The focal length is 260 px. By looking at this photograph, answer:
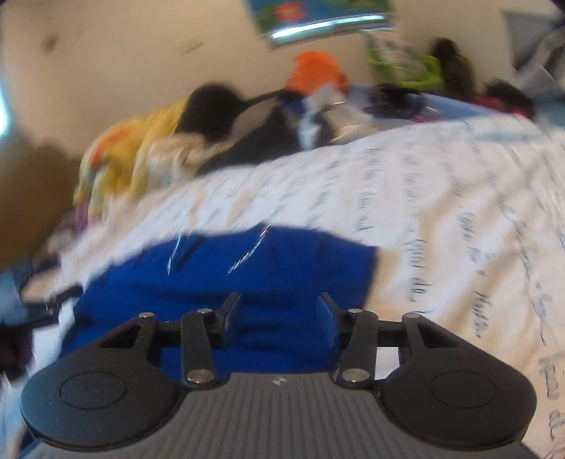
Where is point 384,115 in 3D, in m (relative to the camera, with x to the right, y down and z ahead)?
(0.301, -0.351, 0.661)

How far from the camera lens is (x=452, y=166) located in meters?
0.330

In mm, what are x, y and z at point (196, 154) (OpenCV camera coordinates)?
(-249, -249, 737)

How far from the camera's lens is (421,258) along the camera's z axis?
231 mm

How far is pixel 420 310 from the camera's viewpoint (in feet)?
0.622

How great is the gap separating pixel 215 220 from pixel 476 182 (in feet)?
1.355

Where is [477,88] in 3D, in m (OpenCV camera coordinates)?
(1.739, -1.306, 1.542)

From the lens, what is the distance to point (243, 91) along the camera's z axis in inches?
73.01

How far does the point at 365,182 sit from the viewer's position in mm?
379

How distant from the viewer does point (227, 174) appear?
623 millimetres

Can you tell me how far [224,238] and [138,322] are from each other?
0.983 feet

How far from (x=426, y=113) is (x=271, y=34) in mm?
1688

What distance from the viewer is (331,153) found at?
19.83 inches

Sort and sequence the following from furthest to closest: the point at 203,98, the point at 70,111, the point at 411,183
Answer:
the point at 70,111
the point at 203,98
the point at 411,183

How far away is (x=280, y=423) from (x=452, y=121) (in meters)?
0.586

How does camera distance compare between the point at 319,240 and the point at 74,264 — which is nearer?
the point at 319,240

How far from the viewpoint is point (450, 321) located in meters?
0.169

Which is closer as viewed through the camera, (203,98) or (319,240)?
(319,240)

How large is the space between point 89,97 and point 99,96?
0.377 feet

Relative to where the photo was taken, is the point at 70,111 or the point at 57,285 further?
the point at 70,111

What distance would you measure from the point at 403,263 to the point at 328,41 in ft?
7.188

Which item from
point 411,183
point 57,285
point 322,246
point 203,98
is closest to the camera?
point 322,246

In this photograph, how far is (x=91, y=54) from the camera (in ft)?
4.570
